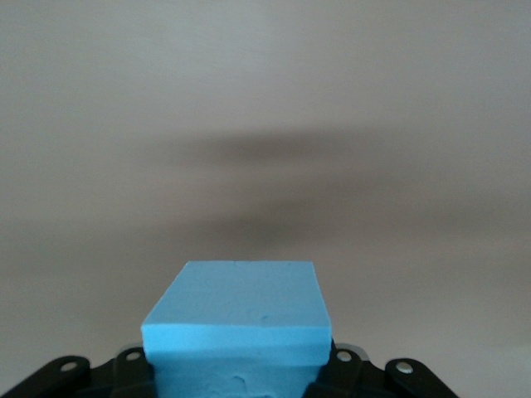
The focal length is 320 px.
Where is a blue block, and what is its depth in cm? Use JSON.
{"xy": [236, 327], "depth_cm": 10.3}
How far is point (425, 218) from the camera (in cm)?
35.0
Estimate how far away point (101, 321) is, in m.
0.375
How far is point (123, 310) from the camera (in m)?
0.372
